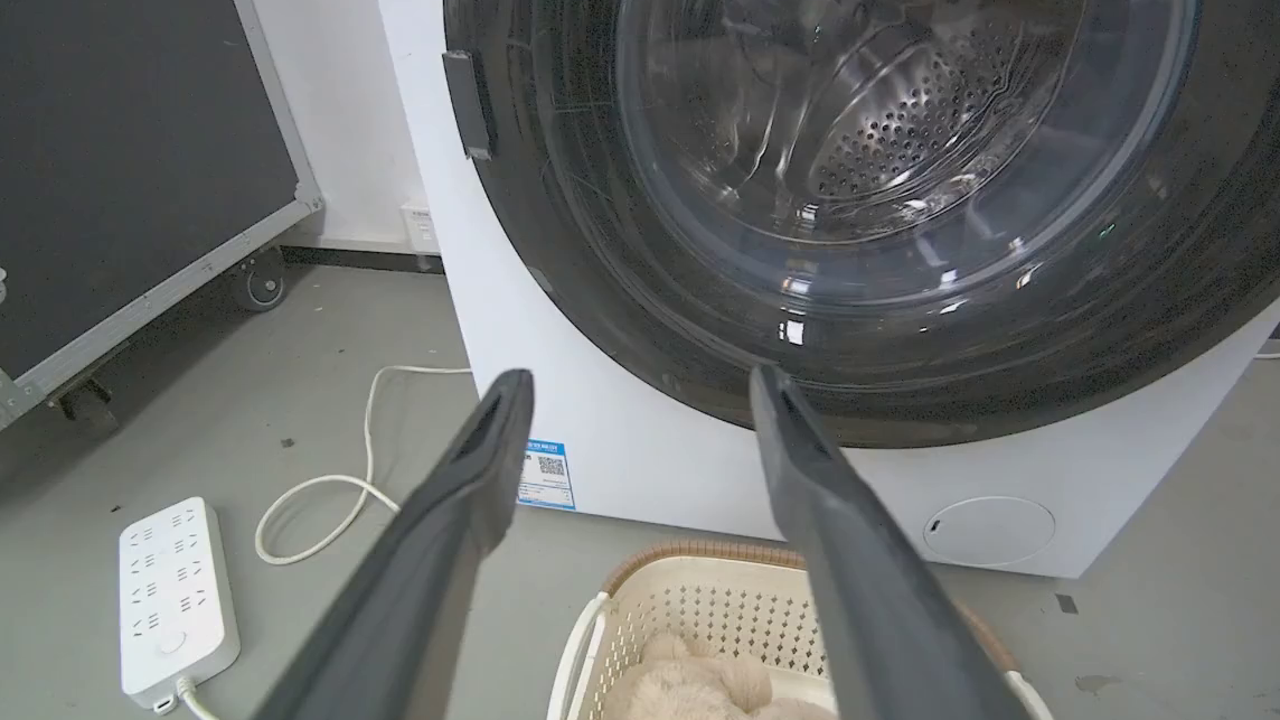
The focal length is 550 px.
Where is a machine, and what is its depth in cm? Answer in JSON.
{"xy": [968, 185], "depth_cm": 36.3}
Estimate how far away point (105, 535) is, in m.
0.635
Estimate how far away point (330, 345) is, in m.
0.932
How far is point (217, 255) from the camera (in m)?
0.861
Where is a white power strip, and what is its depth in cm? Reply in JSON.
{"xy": [177, 608], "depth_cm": 53.1}
